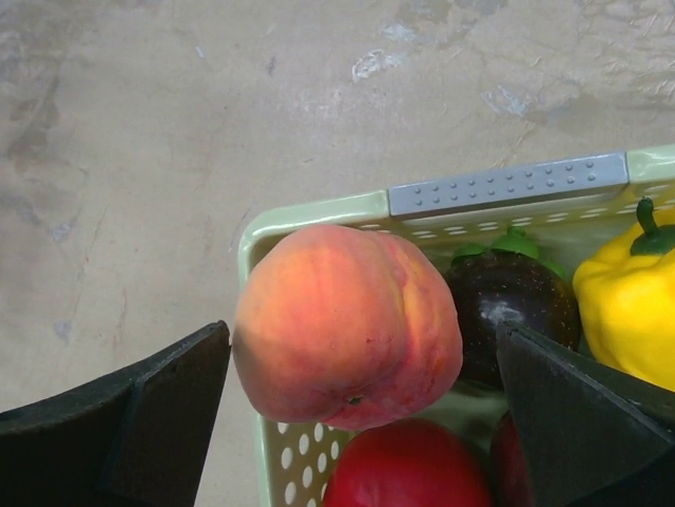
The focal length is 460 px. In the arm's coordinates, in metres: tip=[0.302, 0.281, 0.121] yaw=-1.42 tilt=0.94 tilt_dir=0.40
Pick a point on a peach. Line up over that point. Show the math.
Peach: pixel (348, 340)
Going straight down, the gripper lands at: (362, 340)
Error right in the image ≈ 0.002 m
Error up in the image ≈ 0.002 m
Image right, in the arm's axes = (cos(yaw), sin(yaw)) = (cos(-1.42), sin(-1.42)) = (0.150, -0.989)
Image up, in the arm's axes = (-sin(yaw), cos(yaw)) = (0.989, 0.150)
Move = error right × image right + error up × image up = 0.002 × (0.150, -0.989) + 0.002 × (0.989, 0.150) = (0.002, -0.002) m
Target = tip + move = (0.302, 0.281) + (0.002, -0.002) = (0.304, 0.279) m
Length of the move = √(0.002² + (-0.002)²) = 0.003 m
Lined up before moving (within 0.02 m)? 0.003 < 0.02, so yes
